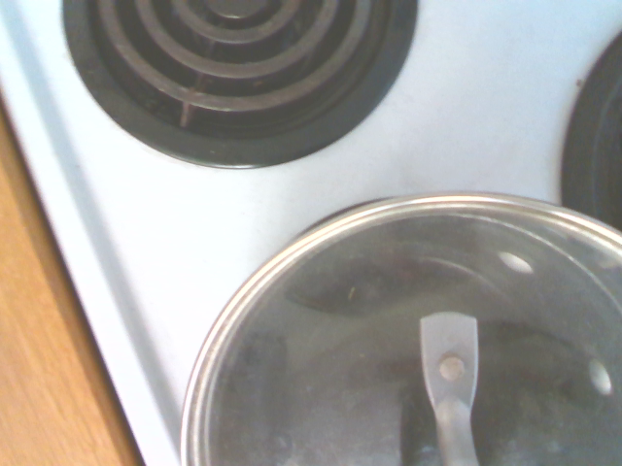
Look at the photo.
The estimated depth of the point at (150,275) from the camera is 296 mm.
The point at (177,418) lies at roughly 289 mm from the camera.
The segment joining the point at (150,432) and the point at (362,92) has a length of 198 mm.
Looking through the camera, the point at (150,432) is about 282 mm away.
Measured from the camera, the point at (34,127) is 299 mm away.
